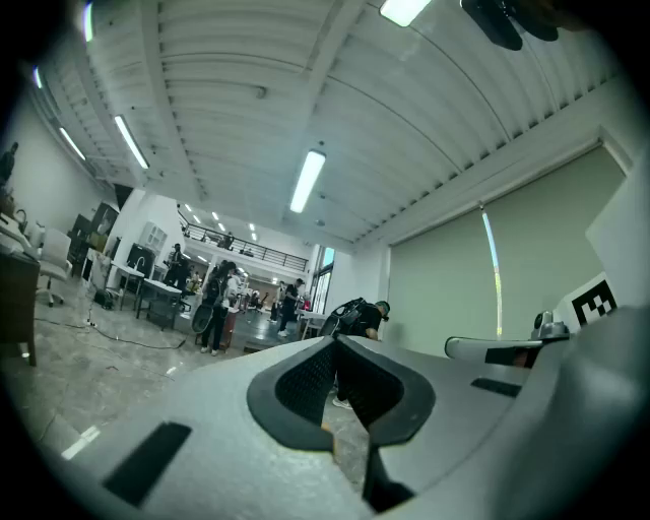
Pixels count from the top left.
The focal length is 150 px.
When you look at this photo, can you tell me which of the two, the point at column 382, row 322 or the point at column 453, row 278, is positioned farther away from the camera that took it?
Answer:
point at column 382, row 322
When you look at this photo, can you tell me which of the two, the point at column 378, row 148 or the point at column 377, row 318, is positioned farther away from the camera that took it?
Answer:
point at column 377, row 318
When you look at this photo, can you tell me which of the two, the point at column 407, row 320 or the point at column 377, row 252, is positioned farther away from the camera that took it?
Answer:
point at column 377, row 252
